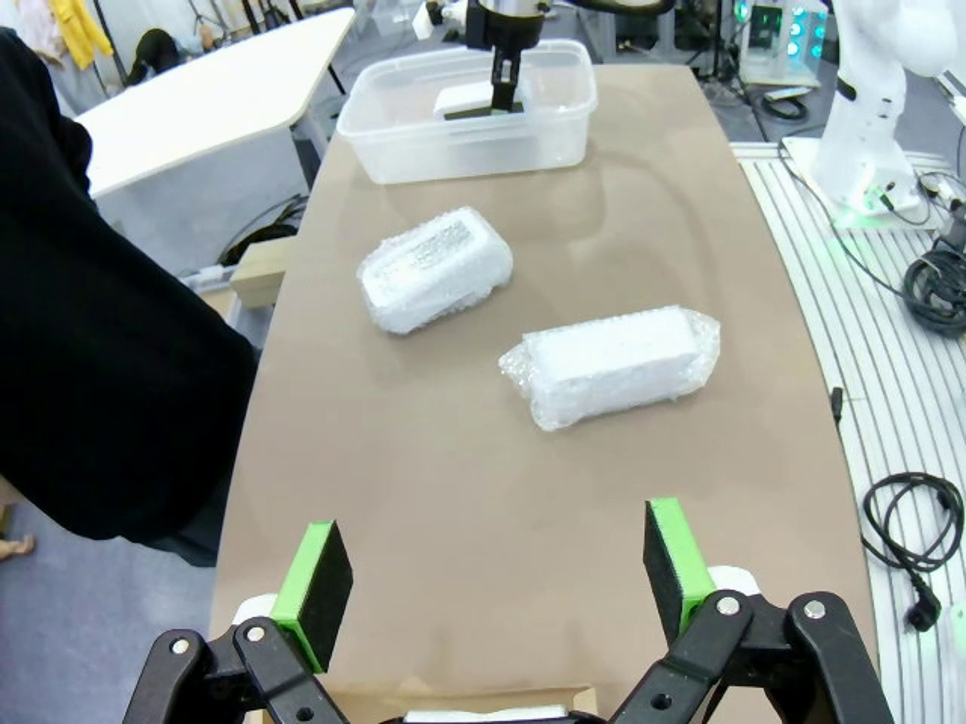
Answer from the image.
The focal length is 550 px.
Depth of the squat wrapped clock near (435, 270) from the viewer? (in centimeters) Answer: 53.1
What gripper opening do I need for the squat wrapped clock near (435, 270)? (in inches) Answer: 4.0
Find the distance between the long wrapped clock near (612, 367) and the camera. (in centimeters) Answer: 43.0
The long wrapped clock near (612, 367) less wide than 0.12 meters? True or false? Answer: True
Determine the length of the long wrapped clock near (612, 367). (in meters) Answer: 0.168
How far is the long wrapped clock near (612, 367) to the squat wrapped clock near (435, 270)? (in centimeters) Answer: 20.5
